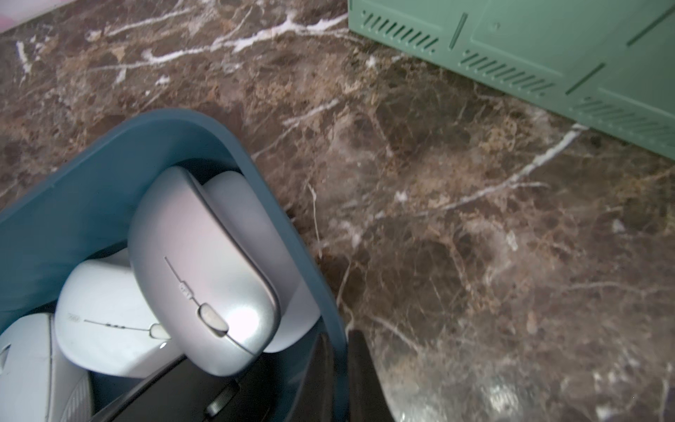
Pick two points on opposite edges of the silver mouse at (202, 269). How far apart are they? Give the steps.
Physical span: about 5.5 cm
Edge pixels: (149, 305), (239, 246)
Span in pixels = sqrt((239 - 149)^2 + (305 - 246)^2) = 108 px
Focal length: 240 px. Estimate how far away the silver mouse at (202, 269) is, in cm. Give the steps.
Depth = focal length * physical span / span in pixels = 240 * 5.5 / 108 = 12.2 cm
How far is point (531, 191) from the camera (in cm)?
16.3
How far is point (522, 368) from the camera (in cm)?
14.5
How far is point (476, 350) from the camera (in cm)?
14.8
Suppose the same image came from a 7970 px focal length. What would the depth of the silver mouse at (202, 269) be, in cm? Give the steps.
Depth = focal length * physical span / span in pixels = 7970 * 5.5 / 108 = 405.9 cm
